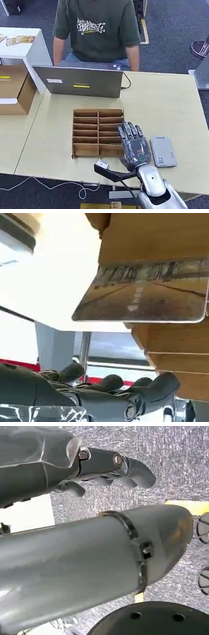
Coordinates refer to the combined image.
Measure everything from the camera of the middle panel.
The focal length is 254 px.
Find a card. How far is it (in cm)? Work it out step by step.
Pixel: (148, 291)
Endpoints: (87, 290), (207, 290)
Size in the image = 207 - 87 = 120 px
Physical size ~ 5.3 cm
Depth = focal length * physical size / size in the image = 254 * 5.3 / 120 = 11.2 cm
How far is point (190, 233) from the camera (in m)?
0.114
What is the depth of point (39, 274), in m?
0.367
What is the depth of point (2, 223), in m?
0.222
